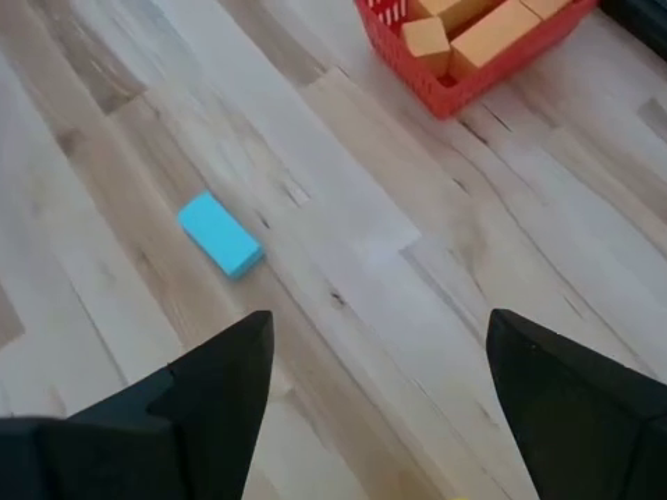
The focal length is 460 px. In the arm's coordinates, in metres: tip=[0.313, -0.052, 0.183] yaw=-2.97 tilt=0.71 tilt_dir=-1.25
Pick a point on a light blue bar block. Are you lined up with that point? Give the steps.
Light blue bar block: pixel (209, 223)
Going straight down, the gripper lands at: (393, 382)
Offset right in the picture ≈ -0.121 m
Offset up in the picture ≈ 0.104 m
Picture right, in the arm's axes = (cos(yaw), sin(yaw)) = (cos(-2.97), sin(-2.97)) = (-0.985, -0.171)
Picture up, in the arm's axes = (-sin(yaw), cos(yaw)) = (0.171, -0.985)
Move = offset right × picture right + offset up × picture up = -0.121 × (-0.985, -0.171) + 0.104 × (0.171, -0.985) = (0.137, -0.082) m
Goal = tip + move = (0.313, -0.052) + (0.137, -0.082) = (0.450, -0.134) m
Distance to move = √(0.137² + (-0.082)²) = 0.160 m
Lined up (within 0.02 m)? 0.160 ≥ 0.02, so no
